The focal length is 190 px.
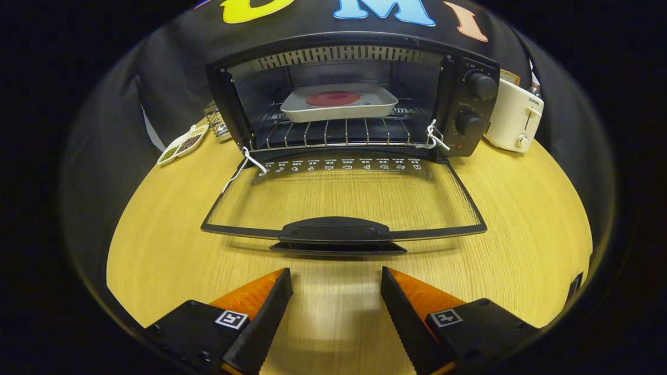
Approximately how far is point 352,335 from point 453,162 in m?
0.273

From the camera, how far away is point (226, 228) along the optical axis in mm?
140

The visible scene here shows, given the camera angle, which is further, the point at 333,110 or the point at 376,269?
the point at 333,110

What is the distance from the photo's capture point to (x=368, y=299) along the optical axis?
129mm

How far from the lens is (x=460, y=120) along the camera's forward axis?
0.569 ft

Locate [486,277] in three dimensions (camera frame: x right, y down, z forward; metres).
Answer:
(0.152, 0.099, 0.119)

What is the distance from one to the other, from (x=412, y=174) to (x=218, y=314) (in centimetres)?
24.5

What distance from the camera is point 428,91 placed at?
7.42 inches

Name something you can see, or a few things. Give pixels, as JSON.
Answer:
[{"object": "wire rack", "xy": [340, 133]}, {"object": "pale wood-grain table", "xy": [155, 245]}]

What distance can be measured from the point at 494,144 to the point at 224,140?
54.6 centimetres

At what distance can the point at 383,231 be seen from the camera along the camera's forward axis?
0.413 ft

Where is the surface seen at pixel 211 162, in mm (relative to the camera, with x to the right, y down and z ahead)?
(-232, -58, 303)

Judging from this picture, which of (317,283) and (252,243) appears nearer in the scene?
(317,283)

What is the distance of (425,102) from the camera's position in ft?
0.669

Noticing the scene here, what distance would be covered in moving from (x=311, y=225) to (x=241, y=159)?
0.227 m

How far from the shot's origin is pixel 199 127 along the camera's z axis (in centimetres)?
42.3

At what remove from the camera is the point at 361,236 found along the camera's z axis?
0.410ft

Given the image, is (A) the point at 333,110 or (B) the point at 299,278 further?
(A) the point at 333,110
